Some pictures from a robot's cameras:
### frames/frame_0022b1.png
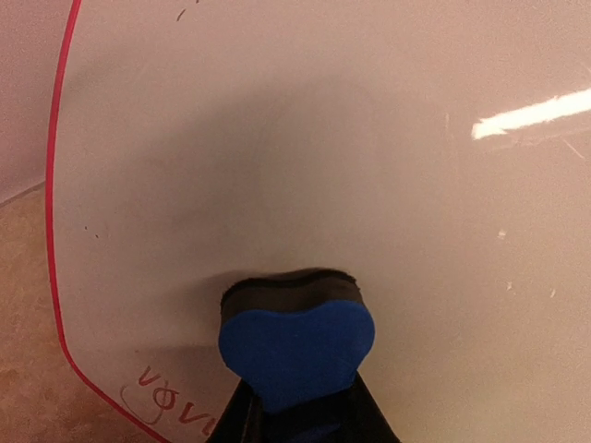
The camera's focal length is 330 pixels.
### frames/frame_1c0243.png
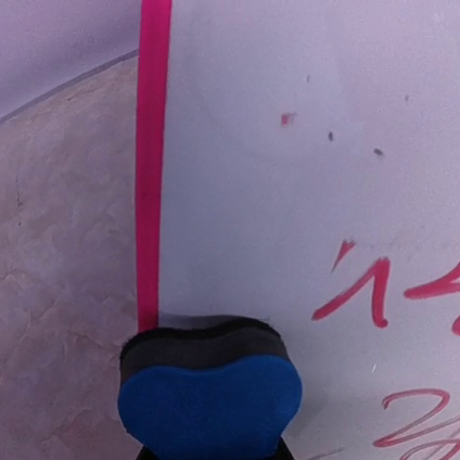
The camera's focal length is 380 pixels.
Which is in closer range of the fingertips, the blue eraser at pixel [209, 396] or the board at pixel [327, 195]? the blue eraser
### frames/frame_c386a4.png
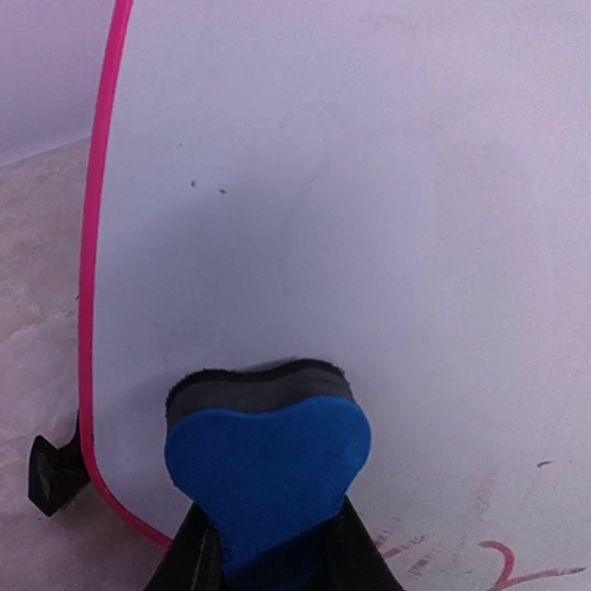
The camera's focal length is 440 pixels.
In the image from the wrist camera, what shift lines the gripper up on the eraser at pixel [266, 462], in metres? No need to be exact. left by 0.00 m; up by 0.02 m
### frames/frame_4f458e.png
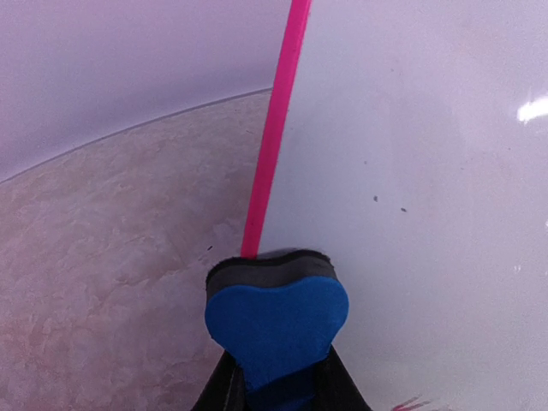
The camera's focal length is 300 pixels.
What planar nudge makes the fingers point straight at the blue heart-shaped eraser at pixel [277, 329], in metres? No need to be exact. left by 0.00 m; up by 0.02 m
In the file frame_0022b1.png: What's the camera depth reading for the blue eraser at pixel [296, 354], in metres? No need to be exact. ~0.07 m
